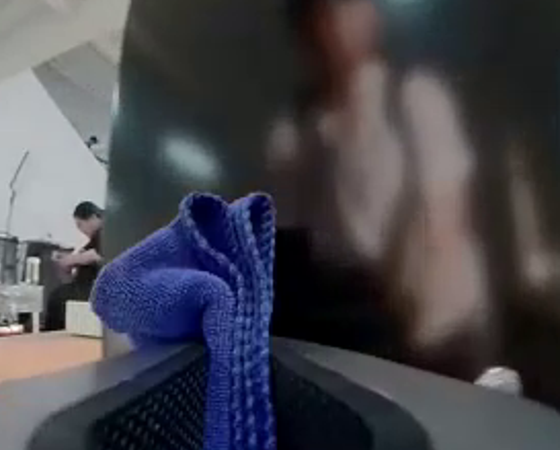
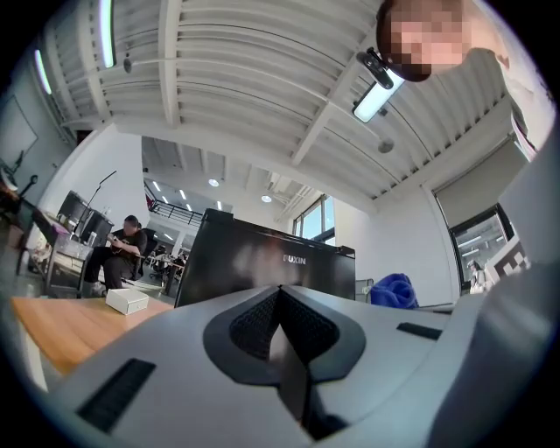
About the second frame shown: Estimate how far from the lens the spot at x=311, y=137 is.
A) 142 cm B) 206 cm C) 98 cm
A) 142 cm
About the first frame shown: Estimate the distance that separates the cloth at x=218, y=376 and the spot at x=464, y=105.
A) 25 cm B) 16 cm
B) 16 cm
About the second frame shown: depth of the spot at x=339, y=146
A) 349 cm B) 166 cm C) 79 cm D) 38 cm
B) 166 cm
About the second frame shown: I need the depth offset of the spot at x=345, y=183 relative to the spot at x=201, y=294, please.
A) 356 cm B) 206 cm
B) 206 cm
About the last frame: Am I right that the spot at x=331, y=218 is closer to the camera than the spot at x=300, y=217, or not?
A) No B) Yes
B) Yes
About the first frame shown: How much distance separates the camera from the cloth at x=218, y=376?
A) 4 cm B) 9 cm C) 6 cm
B) 9 cm
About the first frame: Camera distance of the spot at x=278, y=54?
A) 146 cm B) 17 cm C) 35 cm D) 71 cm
B) 17 cm
